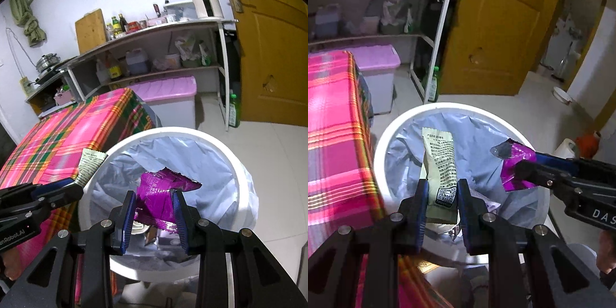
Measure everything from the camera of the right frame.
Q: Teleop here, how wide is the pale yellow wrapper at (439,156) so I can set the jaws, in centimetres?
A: 2.2 centimetres.
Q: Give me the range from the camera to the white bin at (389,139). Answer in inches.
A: 8.2 inches.
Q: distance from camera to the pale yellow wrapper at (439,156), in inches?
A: 5.3 inches.
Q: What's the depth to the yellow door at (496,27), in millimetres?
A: 921 millimetres.
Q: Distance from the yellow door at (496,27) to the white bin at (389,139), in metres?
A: 1.101 metres.
